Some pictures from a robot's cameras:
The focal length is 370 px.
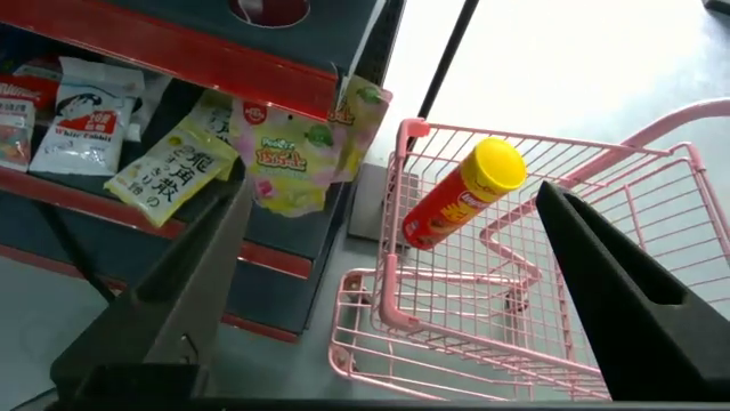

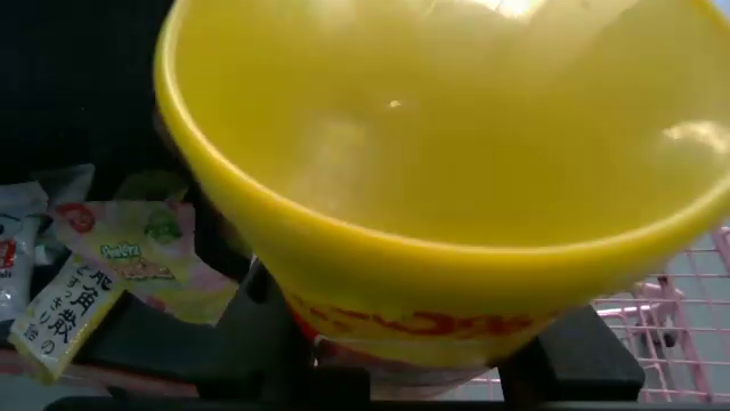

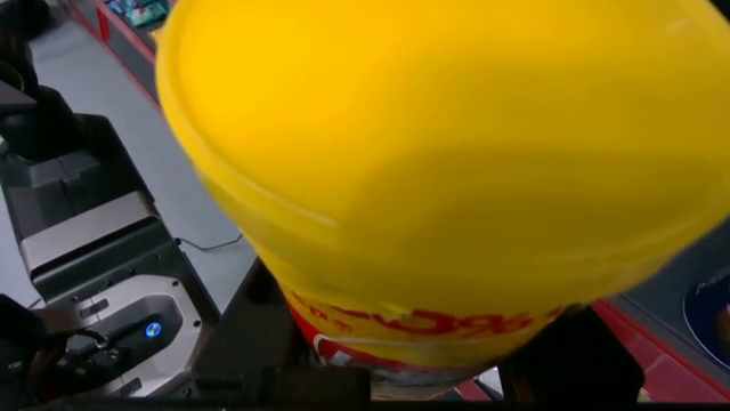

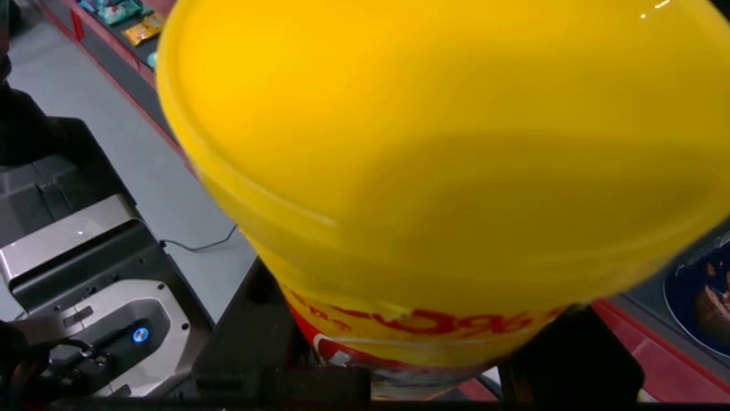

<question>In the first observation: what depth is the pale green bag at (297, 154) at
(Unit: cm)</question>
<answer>57 centimeters</answer>
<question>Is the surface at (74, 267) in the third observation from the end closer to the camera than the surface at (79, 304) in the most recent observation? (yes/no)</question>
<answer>no</answer>
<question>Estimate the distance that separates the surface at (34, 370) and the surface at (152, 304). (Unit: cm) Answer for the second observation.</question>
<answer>21 centimeters</answer>
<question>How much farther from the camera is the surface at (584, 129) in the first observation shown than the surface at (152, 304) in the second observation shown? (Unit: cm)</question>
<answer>130 centimeters</answer>
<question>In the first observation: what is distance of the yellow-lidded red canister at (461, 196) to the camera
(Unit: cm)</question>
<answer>46 centimeters</answer>
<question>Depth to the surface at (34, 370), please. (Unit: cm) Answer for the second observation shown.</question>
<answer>49 centimeters</answer>
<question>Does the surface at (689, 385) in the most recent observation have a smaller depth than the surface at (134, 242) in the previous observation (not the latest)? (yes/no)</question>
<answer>yes</answer>
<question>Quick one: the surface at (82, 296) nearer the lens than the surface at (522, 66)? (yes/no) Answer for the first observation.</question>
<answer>yes</answer>
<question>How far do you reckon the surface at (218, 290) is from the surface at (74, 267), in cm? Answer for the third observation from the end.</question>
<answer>29 centimeters</answer>
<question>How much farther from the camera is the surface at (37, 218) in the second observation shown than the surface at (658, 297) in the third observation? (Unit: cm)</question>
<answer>33 centimeters</answer>
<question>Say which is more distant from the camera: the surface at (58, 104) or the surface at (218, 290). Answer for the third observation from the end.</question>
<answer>the surface at (58, 104)</answer>
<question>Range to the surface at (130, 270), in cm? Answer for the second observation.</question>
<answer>39 centimeters</answer>
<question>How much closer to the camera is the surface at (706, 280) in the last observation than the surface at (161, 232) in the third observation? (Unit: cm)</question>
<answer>26 centimeters</answer>
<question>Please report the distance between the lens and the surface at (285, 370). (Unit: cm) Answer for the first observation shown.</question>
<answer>102 centimeters</answer>
